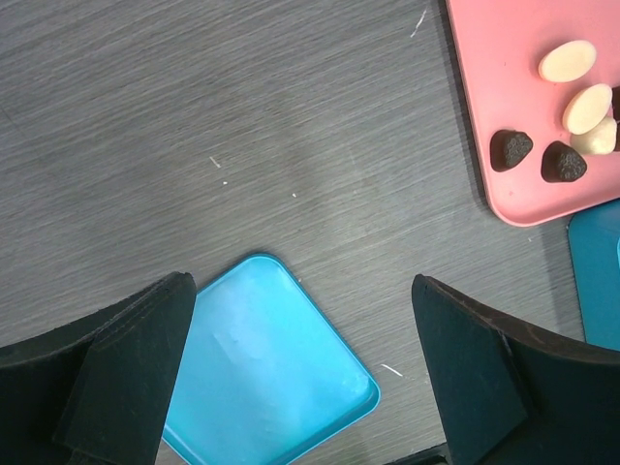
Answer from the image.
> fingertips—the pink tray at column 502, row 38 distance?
0.262 metres.
